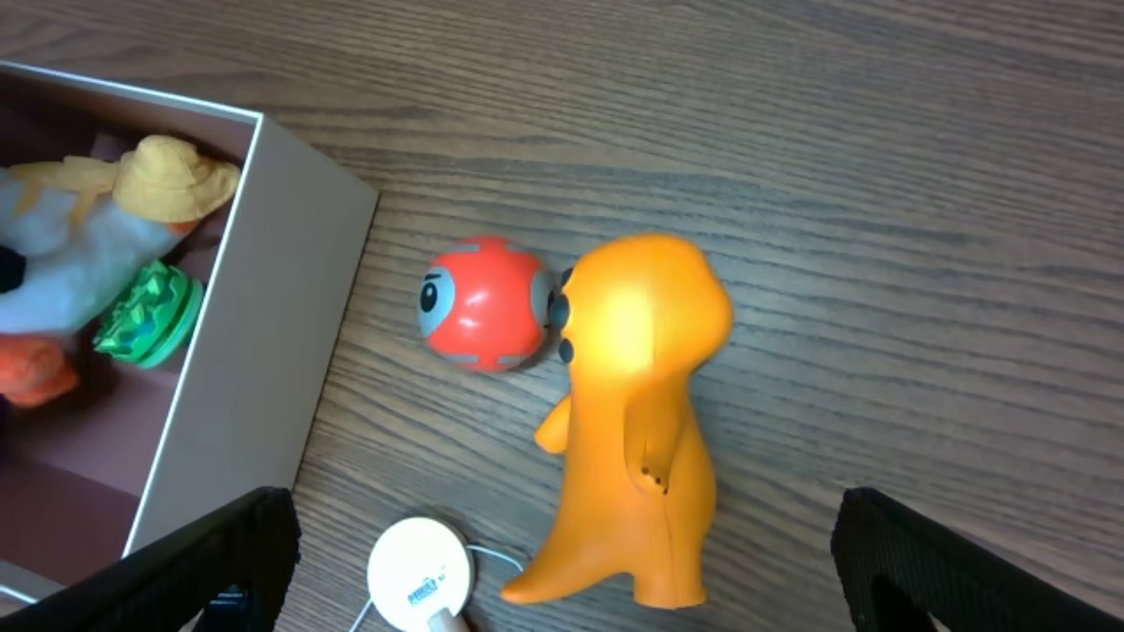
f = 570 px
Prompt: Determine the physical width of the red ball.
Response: Approx. 0.052 metres.

